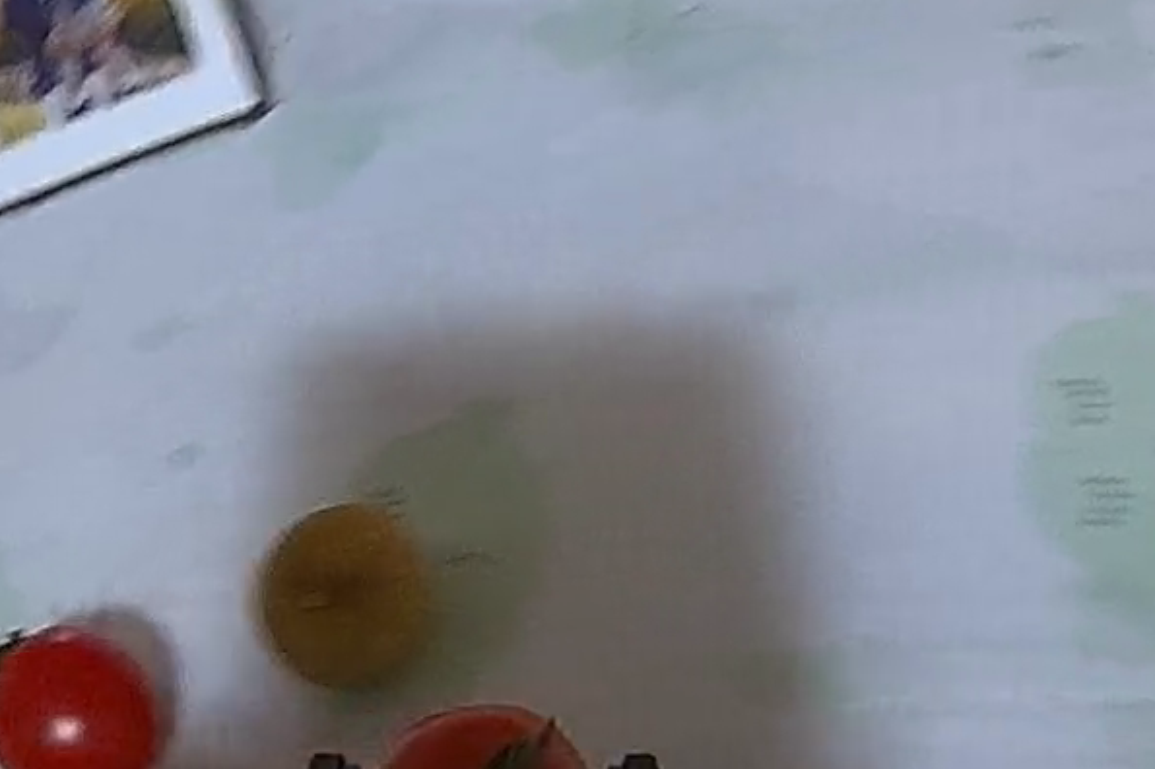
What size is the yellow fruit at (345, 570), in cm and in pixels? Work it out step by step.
True size ≈ 2.7 cm
Edges: (345, 505), (345, 688)
Apparent size = 688 − 505 = 183 px
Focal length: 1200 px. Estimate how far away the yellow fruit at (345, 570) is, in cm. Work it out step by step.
Distance from the camera = focal length × true size / apparent size = 1200 × 2.7 / 183 = 17.7 cm
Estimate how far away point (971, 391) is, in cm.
19.2
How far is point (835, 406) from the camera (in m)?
0.198
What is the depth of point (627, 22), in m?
0.309
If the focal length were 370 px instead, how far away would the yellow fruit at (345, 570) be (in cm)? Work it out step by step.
Distance from the camera = focal length × true size / apparent size = 370 × 2.7 / 183 = 5.5 cm
